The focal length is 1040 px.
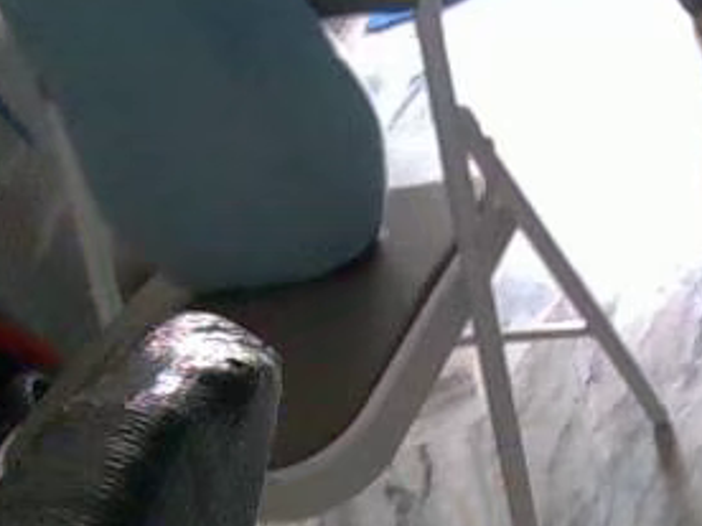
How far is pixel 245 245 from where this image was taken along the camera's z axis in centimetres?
88.1

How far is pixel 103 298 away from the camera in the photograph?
1.045 m

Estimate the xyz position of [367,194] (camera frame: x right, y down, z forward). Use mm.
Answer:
(16, -56, 859)

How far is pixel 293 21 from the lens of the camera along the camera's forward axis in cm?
81.3

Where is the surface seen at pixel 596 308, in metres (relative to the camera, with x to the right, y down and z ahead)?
(0.232, 0.043, 0.961)

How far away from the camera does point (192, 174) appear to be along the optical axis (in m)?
0.874

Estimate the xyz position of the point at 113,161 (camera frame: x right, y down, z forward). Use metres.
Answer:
(-0.190, -0.083, 0.905)

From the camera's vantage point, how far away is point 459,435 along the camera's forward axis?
4.049ft

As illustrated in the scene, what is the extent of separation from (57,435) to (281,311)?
0.775 metres

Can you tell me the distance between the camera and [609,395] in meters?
1.162

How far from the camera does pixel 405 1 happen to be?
0.794 metres

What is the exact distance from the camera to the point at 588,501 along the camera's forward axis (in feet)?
3.464

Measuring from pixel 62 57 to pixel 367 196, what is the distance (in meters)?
0.263

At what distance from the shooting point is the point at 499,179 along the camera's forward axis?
85.8cm

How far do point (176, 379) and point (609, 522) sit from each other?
3.300 feet
